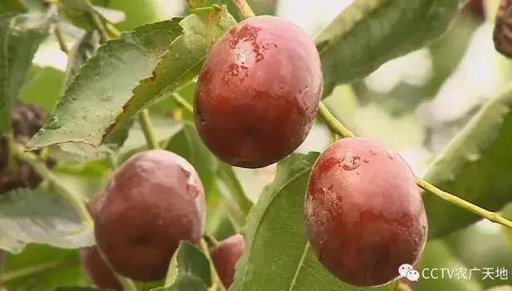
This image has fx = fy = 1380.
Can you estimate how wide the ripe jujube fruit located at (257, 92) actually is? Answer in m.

0.032 metres

